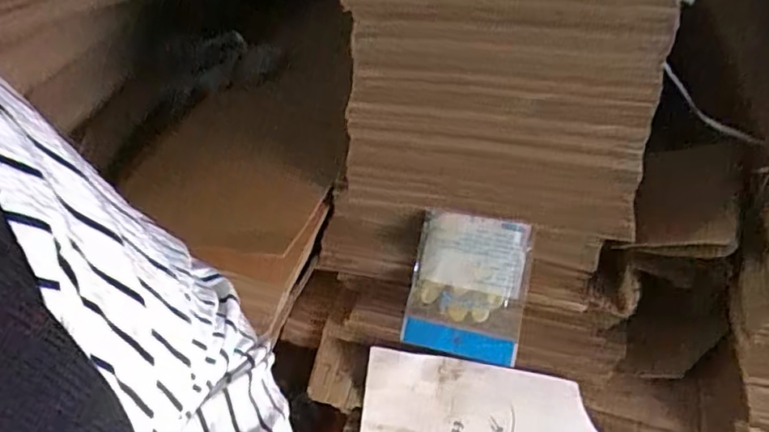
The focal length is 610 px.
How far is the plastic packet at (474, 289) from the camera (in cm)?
75.7
